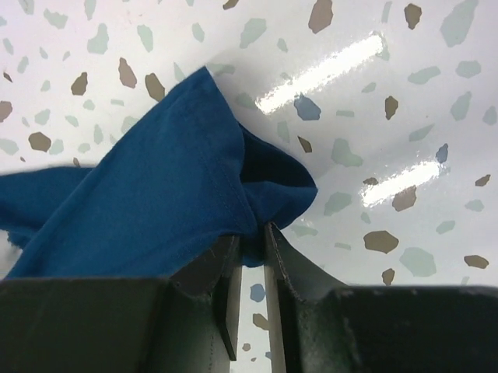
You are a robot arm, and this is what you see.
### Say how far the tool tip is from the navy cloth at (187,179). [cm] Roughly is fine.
approx. 6 centimeters

